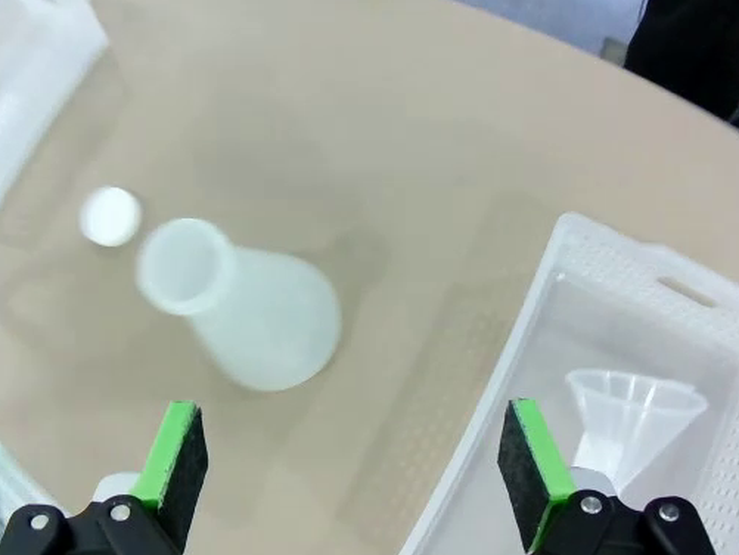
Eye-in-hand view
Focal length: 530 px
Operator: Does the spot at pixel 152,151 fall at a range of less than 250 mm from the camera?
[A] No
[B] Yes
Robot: A
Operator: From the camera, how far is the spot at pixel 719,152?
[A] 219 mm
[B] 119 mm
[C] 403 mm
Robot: C
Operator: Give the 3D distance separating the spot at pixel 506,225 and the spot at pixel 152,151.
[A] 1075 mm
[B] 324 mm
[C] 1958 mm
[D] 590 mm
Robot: B
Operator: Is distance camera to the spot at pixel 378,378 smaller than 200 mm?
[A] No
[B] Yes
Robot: A
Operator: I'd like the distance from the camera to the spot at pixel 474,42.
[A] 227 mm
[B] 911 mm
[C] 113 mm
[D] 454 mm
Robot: D
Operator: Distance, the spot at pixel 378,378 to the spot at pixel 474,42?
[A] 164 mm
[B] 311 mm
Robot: B
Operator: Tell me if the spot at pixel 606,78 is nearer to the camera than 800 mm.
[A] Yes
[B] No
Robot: A
